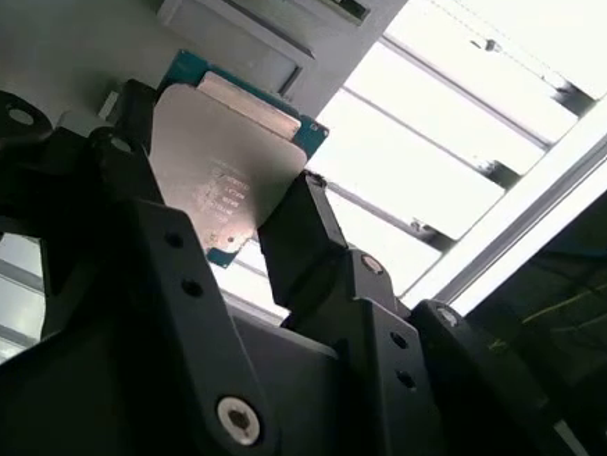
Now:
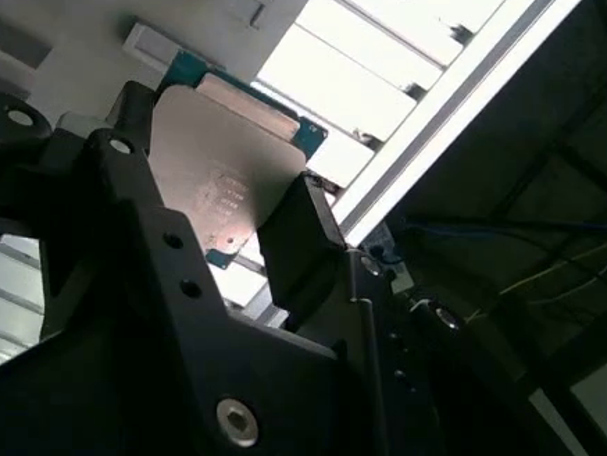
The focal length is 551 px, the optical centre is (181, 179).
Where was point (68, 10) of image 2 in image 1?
[15, 70]
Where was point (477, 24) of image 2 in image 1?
[601, 89]
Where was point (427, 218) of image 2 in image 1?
hidden
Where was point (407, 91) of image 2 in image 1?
[488, 172]
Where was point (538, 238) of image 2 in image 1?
[563, 265]
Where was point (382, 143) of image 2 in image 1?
[453, 241]
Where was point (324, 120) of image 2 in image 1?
[375, 212]
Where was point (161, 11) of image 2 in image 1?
[150, 73]
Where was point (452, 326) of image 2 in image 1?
on the gripper
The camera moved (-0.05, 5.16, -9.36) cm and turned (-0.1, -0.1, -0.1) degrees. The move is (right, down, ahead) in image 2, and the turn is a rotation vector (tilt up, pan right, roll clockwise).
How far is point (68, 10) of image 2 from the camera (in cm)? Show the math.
Same point in image 1: (15, 70)
Lens distortion: small
Without the rotation = (15, 70) rotated by (0.1, 0.1, 0.1) degrees = (16, 69)
Parallax in y = 69 - 10 = 59 px
Pixels from centre = 69 - 179 = -110 px
Depth = (focal length * move down - pixels from centre * move ahead) / parallax = (551 * 5.16 - (-110) * (-9.36)) / 59 = (2843.16 - 1029.6) / 59 = 1813.56 / 59 = 30.7 cm
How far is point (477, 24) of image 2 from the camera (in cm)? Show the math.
Same point in image 1: (601, 89)
Lens distortion: too large to triangulate
Depth ~ 31.3 cm
